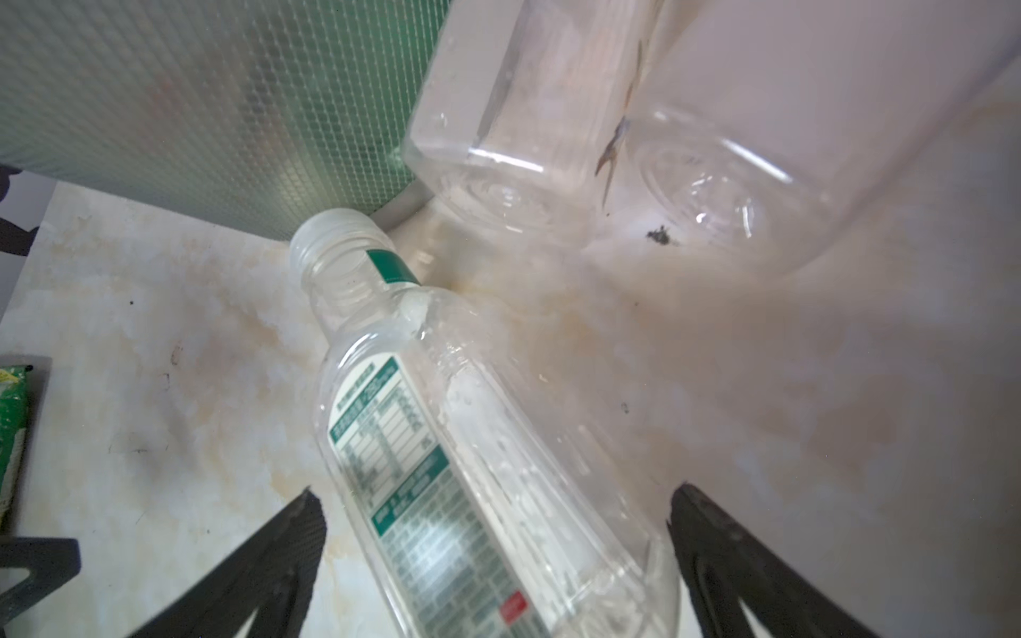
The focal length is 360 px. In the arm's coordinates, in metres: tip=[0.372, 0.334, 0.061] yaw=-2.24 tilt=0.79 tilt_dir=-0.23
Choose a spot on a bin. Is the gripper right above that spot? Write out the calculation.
Bin: at (221, 110)
Where the gripper would land: (539, 473)
Error right in the image ≈ -0.063 m
Error up in the image ≈ 0.101 m
Image right, in the arm's axes = (cos(yaw), sin(yaw)) = (cos(-2.24), sin(-2.24)) = (-0.620, -0.784)
Image up, in the arm's axes = (-sin(yaw), cos(yaw)) = (0.784, -0.620)
Move = error right × image right + error up × image up = -0.063 × (-0.620, -0.784) + 0.101 × (0.784, -0.620) = (0.118, -0.013) m
Goal = tip + move = (0.372, 0.334) + (0.118, -0.013) = (0.490, 0.321) m
Distance to move = √(0.118² + (-0.013)²) = 0.119 m
Lined up (within 0.02 m)? 0.119 ≥ 0.02, so no
